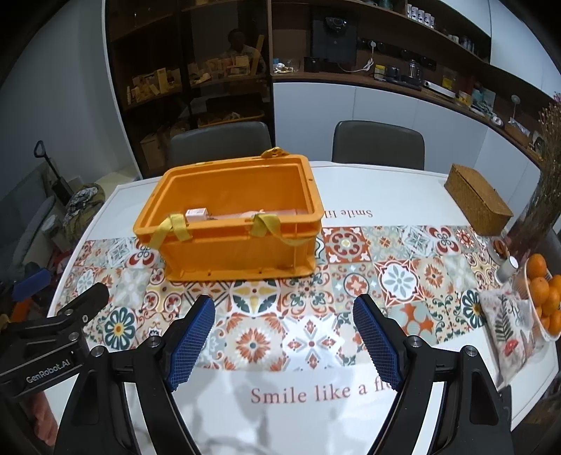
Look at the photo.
[INFO] camera range to point (201, 390): 258 millimeters
[INFO] point (409, 400) z-depth: 47 millimeters
[INFO] farther object (point (105, 159) | point (269, 268)): Point (105, 159)
[INFO] point (281, 372) camera distance: 282 millimeters
